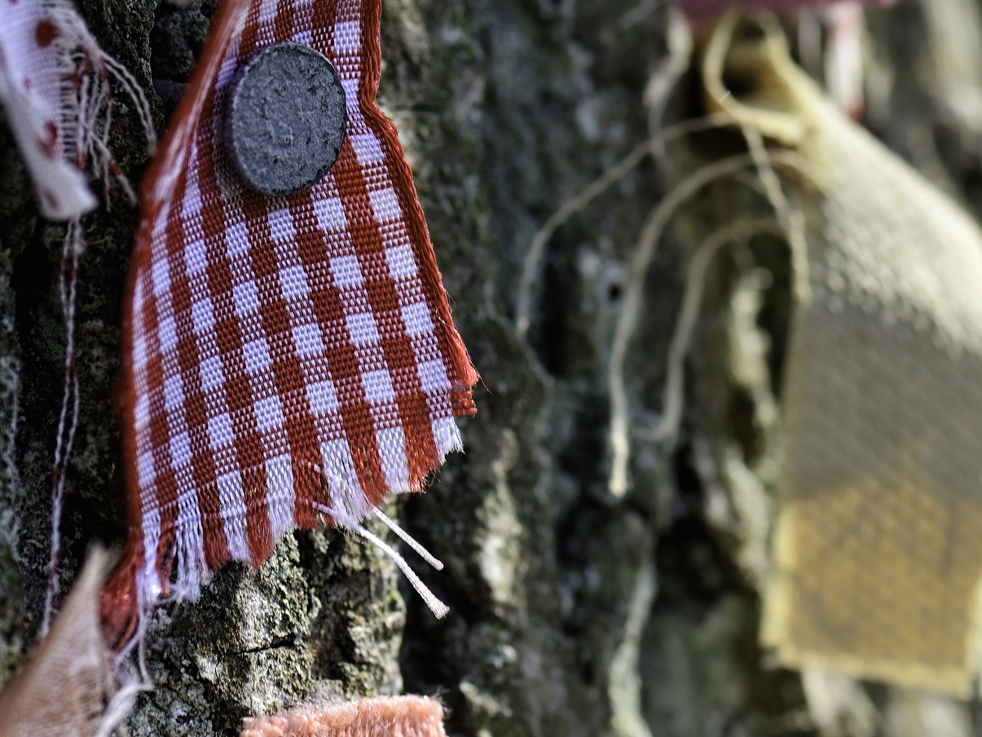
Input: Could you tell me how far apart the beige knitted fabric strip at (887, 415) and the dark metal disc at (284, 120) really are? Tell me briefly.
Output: The distance is about 6 cm.
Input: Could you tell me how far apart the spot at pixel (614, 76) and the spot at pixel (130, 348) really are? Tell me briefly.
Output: The distance is about 5 cm.
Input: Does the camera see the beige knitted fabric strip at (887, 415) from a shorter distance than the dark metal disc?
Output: nope
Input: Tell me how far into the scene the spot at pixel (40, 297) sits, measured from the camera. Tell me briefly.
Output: About 15 cm.
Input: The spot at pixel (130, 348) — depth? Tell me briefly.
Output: It's roughly 15 cm from the lens.
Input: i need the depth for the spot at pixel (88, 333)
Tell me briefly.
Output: The spot at pixel (88, 333) sits about 15 cm away.
